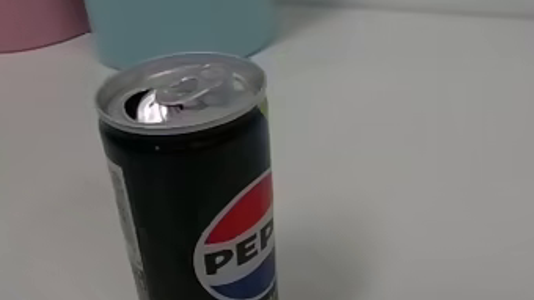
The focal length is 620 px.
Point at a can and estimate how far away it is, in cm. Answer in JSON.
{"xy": [189, 160], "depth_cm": 17.2}
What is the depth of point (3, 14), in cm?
51.4
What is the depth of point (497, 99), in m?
0.359
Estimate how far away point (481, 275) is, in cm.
24.5
